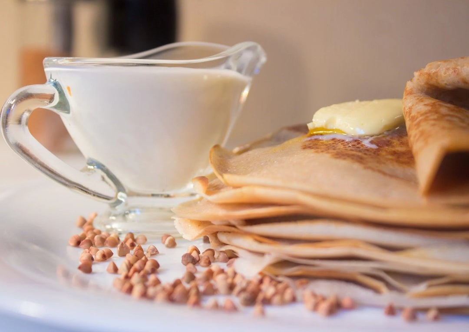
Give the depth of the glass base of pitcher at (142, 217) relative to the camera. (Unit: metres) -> Somewhere near 0.319 metres.
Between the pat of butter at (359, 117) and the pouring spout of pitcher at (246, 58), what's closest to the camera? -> The pat of butter, I think.
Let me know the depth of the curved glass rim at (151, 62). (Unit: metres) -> Close to 0.299 metres.
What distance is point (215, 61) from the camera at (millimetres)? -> 323 millimetres from the camera.
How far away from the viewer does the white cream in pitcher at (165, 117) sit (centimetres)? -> About 30.5 centimetres.
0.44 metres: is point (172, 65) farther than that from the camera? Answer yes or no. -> no
